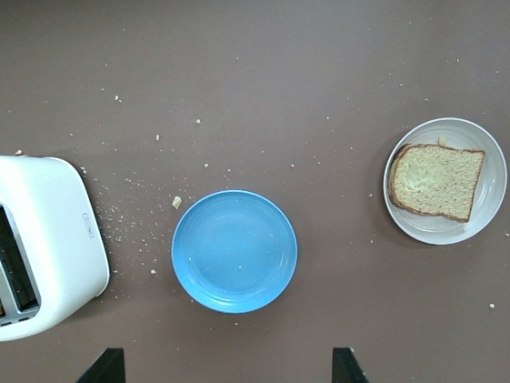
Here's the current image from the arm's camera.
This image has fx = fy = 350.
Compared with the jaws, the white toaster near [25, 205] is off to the left.
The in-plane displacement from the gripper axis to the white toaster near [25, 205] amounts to 9.9 in to the left and 2.4 in up.
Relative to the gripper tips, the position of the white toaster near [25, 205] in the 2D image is higher.
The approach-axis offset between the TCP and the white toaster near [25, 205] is 9.7 in.
